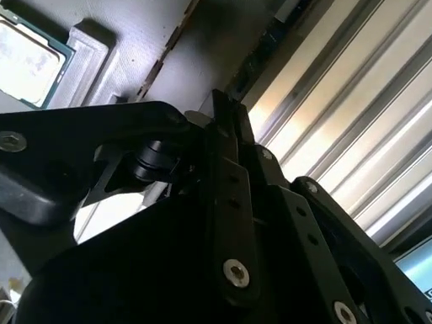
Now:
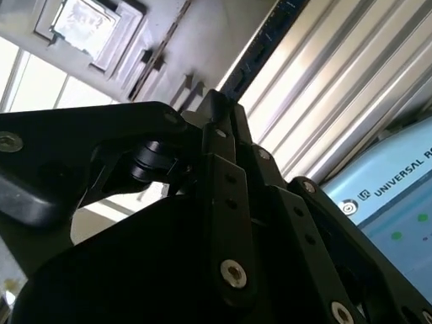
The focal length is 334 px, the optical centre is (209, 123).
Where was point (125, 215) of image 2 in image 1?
hidden
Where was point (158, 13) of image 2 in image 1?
[135, 43]
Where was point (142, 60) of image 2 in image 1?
hidden
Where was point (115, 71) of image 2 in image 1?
hidden
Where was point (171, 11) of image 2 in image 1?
[154, 41]
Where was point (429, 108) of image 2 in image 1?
out of view
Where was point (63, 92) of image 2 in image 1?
hidden
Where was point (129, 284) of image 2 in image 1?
on the gripper
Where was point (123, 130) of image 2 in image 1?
on the gripper
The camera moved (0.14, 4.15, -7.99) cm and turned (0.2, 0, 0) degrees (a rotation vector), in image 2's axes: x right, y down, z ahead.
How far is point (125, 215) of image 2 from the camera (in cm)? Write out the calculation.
Same point in image 1: hidden, so can't triangulate
Depth by eye ≈ 32.8 cm
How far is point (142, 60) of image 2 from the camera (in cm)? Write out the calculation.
Same point in image 1: hidden, so can't triangulate
Depth by eye ≈ 24.4 cm
